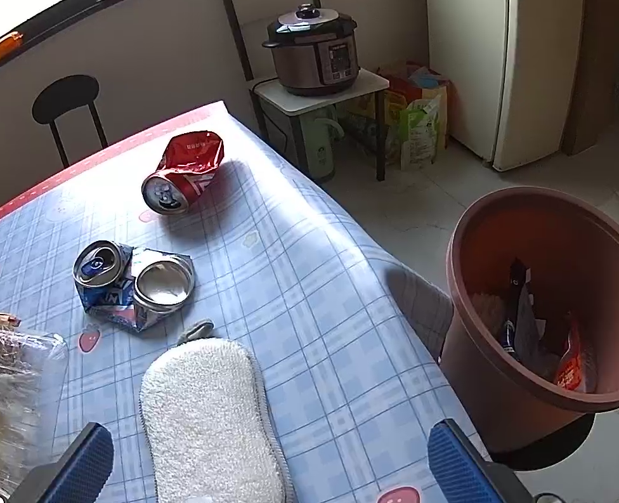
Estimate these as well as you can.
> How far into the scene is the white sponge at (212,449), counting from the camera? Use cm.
21.0 cm or so.
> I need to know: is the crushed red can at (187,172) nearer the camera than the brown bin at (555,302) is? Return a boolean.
True
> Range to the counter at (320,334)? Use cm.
Maybe 25.6 cm.
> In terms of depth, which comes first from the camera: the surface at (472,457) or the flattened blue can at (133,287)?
The nearer one is the surface at (472,457).
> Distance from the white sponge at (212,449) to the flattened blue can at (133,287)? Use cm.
It's about 16.2 cm.
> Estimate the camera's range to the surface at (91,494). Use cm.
Roughly 7.9 cm from the viewpoint.
